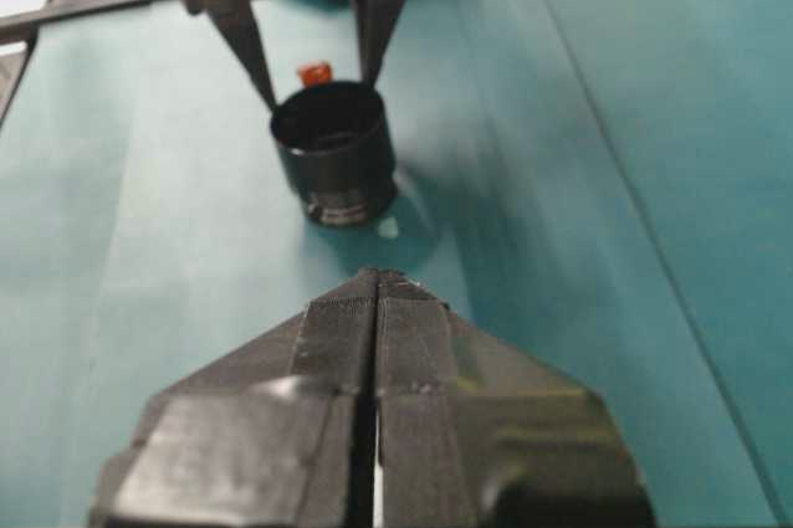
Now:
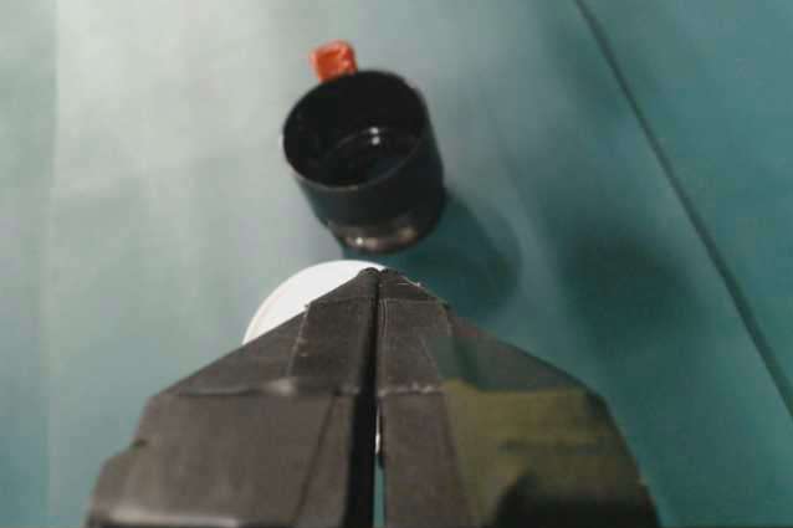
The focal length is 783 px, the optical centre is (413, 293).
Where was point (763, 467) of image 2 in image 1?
out of view
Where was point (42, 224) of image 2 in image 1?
[87, 314]
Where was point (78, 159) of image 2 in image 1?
[131, 258]
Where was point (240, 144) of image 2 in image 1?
[288, 263]
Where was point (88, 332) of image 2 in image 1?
[115, 424]
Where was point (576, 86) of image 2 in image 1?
[614, 248]
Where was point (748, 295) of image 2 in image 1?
[772, 465]
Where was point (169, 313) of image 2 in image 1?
hidden
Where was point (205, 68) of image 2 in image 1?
[264, 190]
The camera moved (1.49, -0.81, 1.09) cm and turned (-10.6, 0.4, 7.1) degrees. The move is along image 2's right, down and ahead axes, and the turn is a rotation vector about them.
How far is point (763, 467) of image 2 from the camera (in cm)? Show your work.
In image 1: out of view, so can't triangulate
Depth by eye ≈ 30.8 cm
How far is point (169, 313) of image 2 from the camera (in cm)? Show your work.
In image 1: hidden, so can't triangulate
Depth by eye ≈ 40.5 cm
